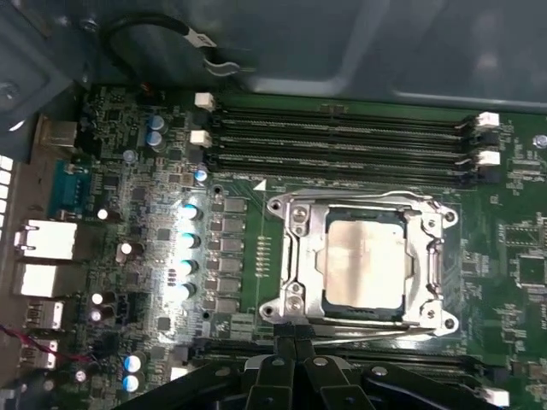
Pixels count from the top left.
Q: How much distance separates the camera from point (497, 299)?
A: roughly 18.0 cm
Q: How much distance separates the camera from the motherboard @ (128, 154)?
A: roughly 18.7 cm
Q: How much distance separates the camera from point (445, 390)?
A: roughly 9.4 cm
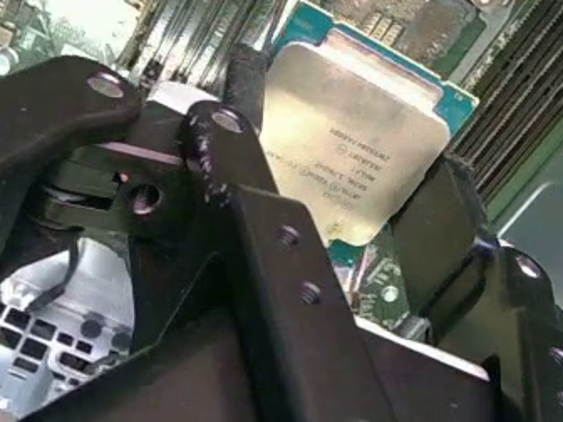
Q: How much distance separates the camera from the cpu @ (362, 128)?
A: roughly 14.1 cm
Q: How much distance separates the camera from the socket @ (404, 9)?
A: roughly 24.1 cm
Q: How much distance separates the camera from point (451, 205)?
A: roughly 13.6 cm
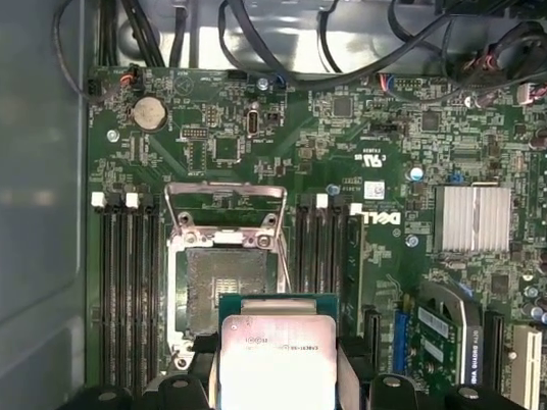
Q: How much distance separates the camera from the coin battery @ (147, 111)?
A: roughly 24.9 cm
Q: How much distance separates the camera from point (208, 319)?
A: roughly 26.2 cm
Q: How much distance separates the camera from the finned heatsink @ (474, 218)?
A: roughly 26.4 cm
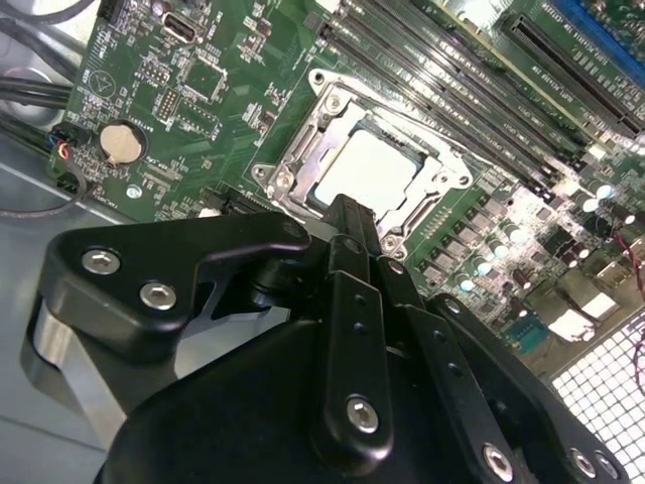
Q: How much distance separates the camera from the cpu @ (377, 166)?
A: roughly 20.6 cm
Q: How much distance separates the camera from point (329, 319)?
A: roughly 8.4 cm
Q: How much distance separates the camera from point (308, 233)?
A: roughly 11.6 cm
